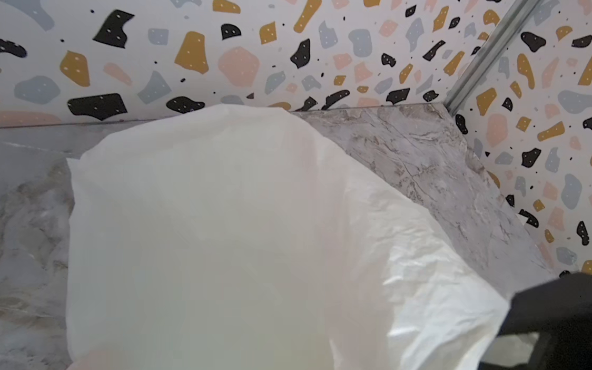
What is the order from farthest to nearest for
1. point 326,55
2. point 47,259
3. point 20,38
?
1. point 326,55
2. point 20,38
3. point 47,259

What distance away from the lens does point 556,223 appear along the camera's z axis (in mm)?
620

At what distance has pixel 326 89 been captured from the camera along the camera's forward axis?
1.995ft

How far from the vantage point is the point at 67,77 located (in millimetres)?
435

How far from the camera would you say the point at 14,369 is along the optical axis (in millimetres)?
309

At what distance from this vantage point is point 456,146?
68.1 centimetres

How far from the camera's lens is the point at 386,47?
591 millimetres

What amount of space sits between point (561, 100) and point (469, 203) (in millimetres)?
243

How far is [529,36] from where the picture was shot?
63.8cm

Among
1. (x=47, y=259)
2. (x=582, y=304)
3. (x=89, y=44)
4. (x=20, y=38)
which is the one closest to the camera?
(x=582, y=304)

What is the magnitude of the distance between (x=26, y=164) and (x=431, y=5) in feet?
1.819

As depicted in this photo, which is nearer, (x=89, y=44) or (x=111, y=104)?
(x=89, y=44)

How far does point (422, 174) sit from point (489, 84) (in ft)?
0.912

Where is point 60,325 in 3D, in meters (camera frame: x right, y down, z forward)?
(-0.203, 0.118, 0.335)

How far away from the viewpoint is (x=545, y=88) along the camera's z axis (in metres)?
0.622

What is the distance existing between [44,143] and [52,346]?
206mm

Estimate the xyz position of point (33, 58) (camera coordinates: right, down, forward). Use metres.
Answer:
(-0.246, -0.108, 0.409)

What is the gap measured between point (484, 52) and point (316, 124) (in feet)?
1.282

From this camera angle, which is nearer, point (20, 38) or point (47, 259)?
point (47, 259)

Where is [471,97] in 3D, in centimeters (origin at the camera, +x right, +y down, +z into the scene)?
(38.6, -17.8, 75.3)

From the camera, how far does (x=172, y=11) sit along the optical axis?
1.403 feet

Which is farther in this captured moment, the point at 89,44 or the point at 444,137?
the point at 444,137

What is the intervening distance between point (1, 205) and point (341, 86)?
1.496 ft
